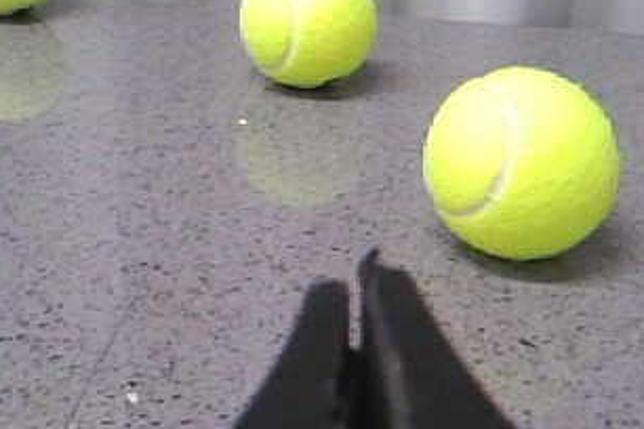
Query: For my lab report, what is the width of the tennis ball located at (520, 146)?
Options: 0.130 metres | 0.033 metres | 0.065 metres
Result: 0.065 metres
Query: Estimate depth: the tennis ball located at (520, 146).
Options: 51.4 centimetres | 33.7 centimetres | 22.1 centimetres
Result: 33.7 centimetres
